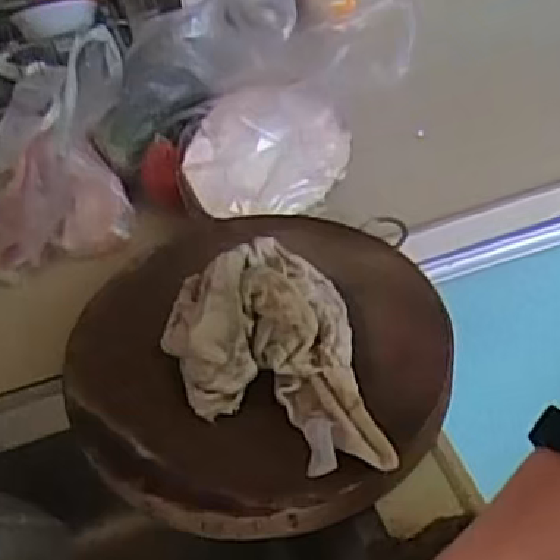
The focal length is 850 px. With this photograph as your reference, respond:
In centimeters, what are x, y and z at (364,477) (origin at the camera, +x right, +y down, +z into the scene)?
(5.8, 13.6, 57.2)

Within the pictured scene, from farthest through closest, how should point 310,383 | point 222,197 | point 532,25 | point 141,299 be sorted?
point 532,25, point 222,197, point 141,299, point 310,383

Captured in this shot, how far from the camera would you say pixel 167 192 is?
830mm

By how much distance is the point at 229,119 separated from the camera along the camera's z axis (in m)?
0.807

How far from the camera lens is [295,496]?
56.7 centimetres

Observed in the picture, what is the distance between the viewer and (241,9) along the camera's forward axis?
95.0 centimetres

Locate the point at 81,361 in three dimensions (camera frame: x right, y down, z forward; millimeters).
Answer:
(-156, 65, 671)

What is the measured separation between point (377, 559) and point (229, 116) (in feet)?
1.412

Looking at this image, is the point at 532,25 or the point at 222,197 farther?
the point at 532,25

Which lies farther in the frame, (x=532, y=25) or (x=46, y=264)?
(x=532, y=25)

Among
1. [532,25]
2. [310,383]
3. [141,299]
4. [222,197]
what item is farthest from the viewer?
[532,25]

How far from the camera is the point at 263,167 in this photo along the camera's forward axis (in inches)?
31.93

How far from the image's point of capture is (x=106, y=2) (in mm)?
1007

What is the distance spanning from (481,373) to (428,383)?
1.324 ft

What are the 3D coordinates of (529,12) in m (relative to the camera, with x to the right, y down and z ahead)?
(0.337, -0.356, 1.190)

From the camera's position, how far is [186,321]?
646 mm

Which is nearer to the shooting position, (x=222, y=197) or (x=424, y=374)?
(x=424, y=374)

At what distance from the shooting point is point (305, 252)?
71.3 centimetres

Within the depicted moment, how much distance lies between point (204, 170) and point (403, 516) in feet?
1.207

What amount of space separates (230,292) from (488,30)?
68.9 centimetres

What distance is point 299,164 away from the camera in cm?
82.1

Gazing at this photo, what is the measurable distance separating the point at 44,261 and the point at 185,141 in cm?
17.2

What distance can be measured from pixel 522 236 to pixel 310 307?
31.8 cm
